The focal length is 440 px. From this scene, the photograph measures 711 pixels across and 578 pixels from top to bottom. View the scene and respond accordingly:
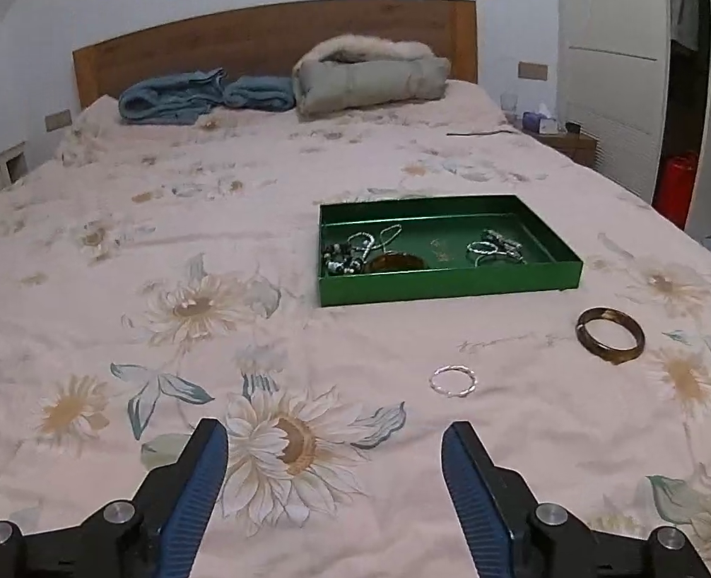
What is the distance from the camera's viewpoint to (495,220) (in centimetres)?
62.1

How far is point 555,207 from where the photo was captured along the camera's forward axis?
2.209 feet

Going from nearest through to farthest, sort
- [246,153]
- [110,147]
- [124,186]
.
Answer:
1. [124,186]
2. [246,153]
3. [110,147]

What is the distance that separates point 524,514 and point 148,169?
1176 millimetres

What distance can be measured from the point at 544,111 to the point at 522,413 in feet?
5.829

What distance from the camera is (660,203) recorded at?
4.519 feet

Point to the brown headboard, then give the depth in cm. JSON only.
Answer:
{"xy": [268, 37], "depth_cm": 161.5}

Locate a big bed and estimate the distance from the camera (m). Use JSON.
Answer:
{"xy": [112, 270], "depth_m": 0.540}

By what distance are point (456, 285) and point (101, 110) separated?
1.659 meters

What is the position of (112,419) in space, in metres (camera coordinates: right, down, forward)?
(-0.200, 0.106, 0.308)

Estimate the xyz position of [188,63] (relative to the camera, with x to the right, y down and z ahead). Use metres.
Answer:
(-0.715, -0.999, 1.627)

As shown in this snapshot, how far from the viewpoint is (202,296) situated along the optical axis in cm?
47.0

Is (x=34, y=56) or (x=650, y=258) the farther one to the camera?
(x=34, y=56)

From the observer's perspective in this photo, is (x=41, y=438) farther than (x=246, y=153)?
No

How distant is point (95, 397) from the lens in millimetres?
329

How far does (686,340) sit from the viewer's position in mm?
359

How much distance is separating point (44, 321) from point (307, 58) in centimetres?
135.9

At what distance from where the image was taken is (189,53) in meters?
1.605

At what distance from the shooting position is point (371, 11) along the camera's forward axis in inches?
62.70
